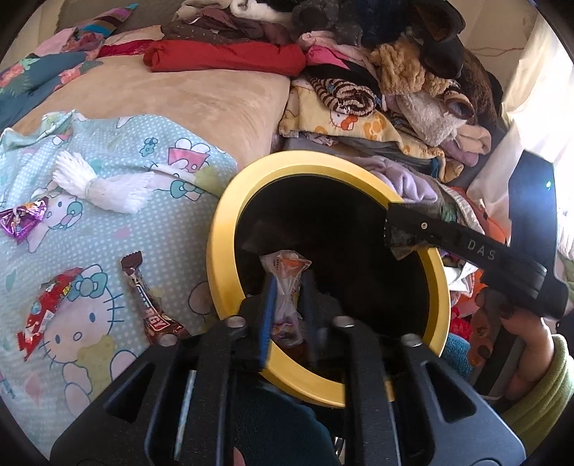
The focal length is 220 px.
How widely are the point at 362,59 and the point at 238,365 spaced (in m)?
0.831

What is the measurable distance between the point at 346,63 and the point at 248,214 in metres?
0.694

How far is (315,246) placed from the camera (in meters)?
0.360

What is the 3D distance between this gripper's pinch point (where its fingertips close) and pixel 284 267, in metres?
0.227

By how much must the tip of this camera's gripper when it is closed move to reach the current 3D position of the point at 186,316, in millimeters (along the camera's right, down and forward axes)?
(-81, 37, 25)

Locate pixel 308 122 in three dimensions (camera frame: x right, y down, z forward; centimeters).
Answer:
(7.2, -34.6, 66.1)

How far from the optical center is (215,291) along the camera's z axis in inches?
5.02

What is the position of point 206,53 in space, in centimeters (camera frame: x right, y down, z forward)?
(-23.3, -50.8, 46.3)

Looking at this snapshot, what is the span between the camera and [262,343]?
2.67 inches

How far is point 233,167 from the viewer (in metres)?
0.273

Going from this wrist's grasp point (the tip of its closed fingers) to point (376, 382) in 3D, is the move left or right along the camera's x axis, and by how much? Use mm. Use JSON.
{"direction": "right", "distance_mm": 25}

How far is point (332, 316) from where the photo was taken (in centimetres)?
8.0

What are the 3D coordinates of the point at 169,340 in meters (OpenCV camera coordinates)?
(-0.041, 0.039, 0.062)

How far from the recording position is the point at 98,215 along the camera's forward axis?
6.25 inches

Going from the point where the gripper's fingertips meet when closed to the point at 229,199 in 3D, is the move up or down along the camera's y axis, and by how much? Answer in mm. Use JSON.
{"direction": "up", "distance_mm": 57}

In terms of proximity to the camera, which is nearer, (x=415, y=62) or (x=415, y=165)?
(x=415, y=62)

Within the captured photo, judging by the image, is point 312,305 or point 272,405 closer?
point 312,305

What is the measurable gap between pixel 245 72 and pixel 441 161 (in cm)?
80.3

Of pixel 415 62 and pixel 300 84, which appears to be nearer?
pixel 415 62

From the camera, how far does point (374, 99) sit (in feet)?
1.965

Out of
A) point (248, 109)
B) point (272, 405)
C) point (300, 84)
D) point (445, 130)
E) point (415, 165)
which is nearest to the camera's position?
point (272, 405)

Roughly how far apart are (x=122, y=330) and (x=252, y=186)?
165mm

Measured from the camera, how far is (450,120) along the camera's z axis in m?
0.523

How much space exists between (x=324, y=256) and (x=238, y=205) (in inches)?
8.86

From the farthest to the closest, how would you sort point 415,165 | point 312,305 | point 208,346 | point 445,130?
point 415,165, point 445,130, point 312,305, point 208,346

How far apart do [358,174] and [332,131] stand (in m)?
0.485

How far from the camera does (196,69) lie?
476 millimetres
